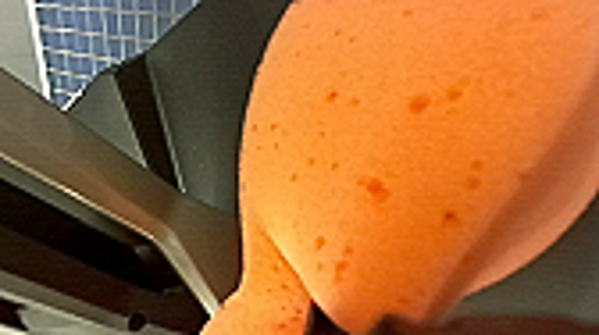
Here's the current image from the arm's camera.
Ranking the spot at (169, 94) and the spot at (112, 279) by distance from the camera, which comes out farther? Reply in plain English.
I think the spot at (169, 94).
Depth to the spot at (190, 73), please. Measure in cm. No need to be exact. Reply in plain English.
It's about 35 centimetres away.
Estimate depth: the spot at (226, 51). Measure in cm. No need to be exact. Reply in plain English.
The camera is 33 centimetres from the spot at (226, 51).
